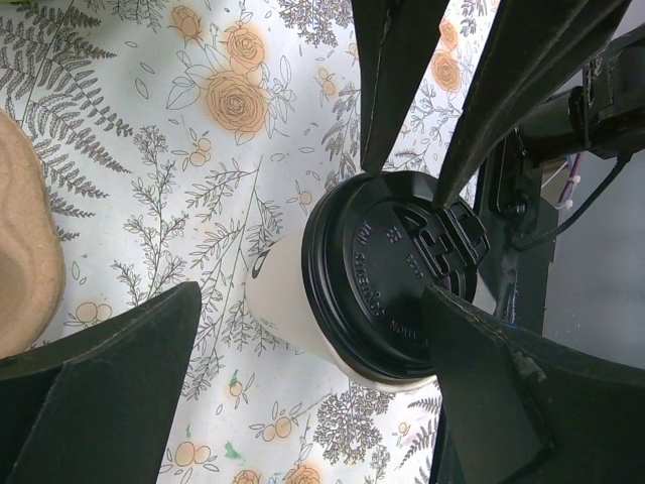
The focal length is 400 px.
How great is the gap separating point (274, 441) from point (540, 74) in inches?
9.26

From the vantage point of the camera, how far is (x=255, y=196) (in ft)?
0.84

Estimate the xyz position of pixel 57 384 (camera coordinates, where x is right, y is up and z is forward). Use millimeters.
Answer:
(-45, -24, 68)

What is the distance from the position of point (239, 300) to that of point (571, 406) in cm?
20.1

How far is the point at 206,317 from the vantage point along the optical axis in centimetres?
23.3

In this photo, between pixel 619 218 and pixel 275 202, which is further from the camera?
pixel 619 218

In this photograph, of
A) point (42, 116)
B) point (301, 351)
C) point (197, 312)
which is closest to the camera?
point (197, 312)

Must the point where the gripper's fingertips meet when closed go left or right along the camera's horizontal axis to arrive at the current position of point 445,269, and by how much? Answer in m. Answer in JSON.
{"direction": "right", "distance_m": 0.056}

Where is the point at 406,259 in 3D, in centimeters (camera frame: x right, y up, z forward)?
(3.6, -0.6, 15.6)

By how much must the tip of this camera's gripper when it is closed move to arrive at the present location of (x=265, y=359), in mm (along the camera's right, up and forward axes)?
(-29, -54, 99)

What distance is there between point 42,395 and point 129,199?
17.2 centimetres

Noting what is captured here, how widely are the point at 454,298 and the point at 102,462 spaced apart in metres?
0.10

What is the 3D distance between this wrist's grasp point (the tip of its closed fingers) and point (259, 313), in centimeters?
8.7

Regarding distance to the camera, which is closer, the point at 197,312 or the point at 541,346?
the point at 541,346

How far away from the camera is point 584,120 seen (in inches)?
13.67

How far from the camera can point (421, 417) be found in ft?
1.02

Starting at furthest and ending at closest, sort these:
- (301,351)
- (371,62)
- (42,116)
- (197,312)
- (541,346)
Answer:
(301,351) → (42,116) → (197,312) → (371,62) → (541,346)

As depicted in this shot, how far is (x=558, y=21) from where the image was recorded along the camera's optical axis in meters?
0.09

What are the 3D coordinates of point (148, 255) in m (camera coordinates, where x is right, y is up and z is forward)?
(-0.093, -0.006, 0.220)

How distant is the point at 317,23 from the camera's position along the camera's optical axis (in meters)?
0.30

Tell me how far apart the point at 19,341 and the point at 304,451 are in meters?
0.18

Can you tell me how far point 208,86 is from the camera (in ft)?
0.81

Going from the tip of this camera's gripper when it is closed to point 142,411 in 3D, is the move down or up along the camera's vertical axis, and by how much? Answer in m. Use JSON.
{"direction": "down", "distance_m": 0.025}

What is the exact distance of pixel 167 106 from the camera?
0.768 ft

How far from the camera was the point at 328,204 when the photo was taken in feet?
0.50

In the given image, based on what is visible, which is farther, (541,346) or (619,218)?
(619,218)

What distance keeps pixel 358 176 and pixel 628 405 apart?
12.2cm
